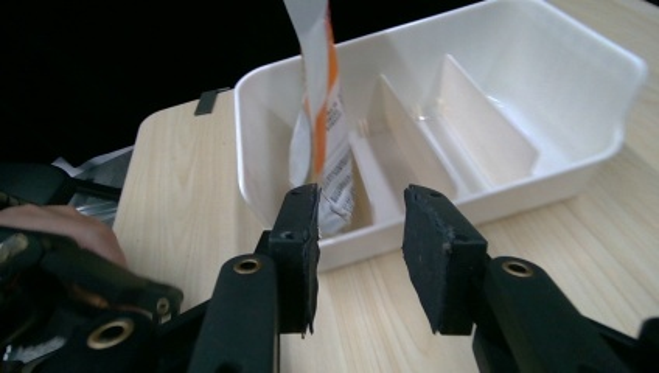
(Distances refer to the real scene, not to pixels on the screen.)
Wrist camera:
Going straight from the point at (283, 134) to the point at (557, 244) covers 22 cm.
The point at (442, 38) is at a depth of 27 cm.
The point at (557, 244) lies at roughly 22 cm from the camera.
From the camera's viewpoint, the farther of the point at (352, 45) and the point at (114, 297) is the point at (352, 45).
In this image, the depth of the point at (283, 134) is roughly 30 cm.
The extra depth of the point at (400, 181) over the point at (171, 299) is 13 cm.
The point at (352, 45) lies at a distance from the point at (171, 299) of about 21 cm.
